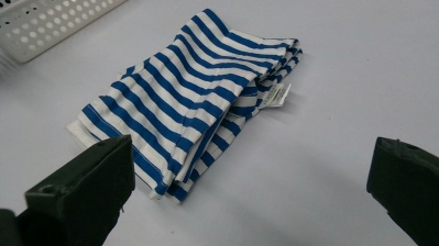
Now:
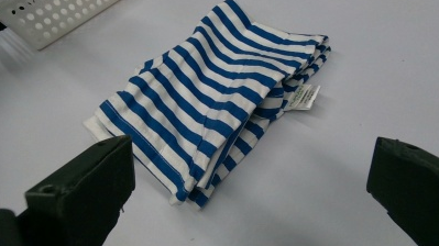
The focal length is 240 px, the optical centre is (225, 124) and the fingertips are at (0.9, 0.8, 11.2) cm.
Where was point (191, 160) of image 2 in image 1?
[170, 156]
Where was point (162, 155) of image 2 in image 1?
[142, 153]
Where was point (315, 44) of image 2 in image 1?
[285, 46]
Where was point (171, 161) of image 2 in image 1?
[151, 159]
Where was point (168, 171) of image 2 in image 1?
[149, 168]
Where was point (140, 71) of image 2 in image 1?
[121, 77]
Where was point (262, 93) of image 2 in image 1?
[236, 92]
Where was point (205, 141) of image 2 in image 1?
[183, 137]
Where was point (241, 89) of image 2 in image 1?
[217, 89]
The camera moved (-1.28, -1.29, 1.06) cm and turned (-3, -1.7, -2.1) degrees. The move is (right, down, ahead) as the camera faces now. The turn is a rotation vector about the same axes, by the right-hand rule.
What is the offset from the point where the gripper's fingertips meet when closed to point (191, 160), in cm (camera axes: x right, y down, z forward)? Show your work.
Same point in image 1: (170, 156)
Lens distortion: small
Corrected for the turn = (170, 156) rotated by (3, 1.7, 2.1) degrees = (177, 141)
Shift in y = 141 − 160 = -19 px
Pixels from centre = 141 − 124 = 17 px
Depth = (focal length × move down − pixels from centre × move ahead) / shift = (240 × (-1.29) − 17 × 1.06) / (-19) = (-309.6 − 18.02) / (-19) = -327.62 / (-19) = 17.2 cm
Right of the camera = (x − centre x) × depth / focal length = (191 − 225) × 17.2 / 240 = -2.4 cm
Down from the camera = (y − centre y) × depth / focal length = (160 − 124) × 17.2 / 240 = 2.6 cm
From the fingertips = (right, down, depth) − fingertips = (-2.4, 2.6, 17.2) − (0.9, 0.8, 11.2) = (-3.3, 1.8, 6.0) cm
Between the fingers? no
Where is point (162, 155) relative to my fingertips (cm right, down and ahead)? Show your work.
Same point in image 1: (142, 153)
Lens distortion: small
Corrected for the turn = (142, 153) rotated by (3, 1.7, 2.1) degrees = (149, 137)
Shift in y = 137 − 155 = -18 px
Pixels from centre = 137 − 124 = 13 px
Depth = (focal length × move down − pixels from centre × move ahead) / shift = (240 × (-1.29) − 13 × 1.06) / (-18) = (-309.6 − 13.78) / (-18) = -323.38 / (-18) = 18.0 cm
Right of the camera = (x − centre x) × depth / focal length = (162 − 225) × 18.0 / 240 = -4.7 cm
Down from the camera = (y − centre y) × depth / focal length = (155 − 124) × 18.0 / 240 = 2.3 cm
From the fingertips = (right, down, depth) − fingertips = (-4.7, 2.3, 18.0) − (0.9, 0.8, 11.2) = (-5.6, 1.5, 6.8) cm
Between the fingers? no
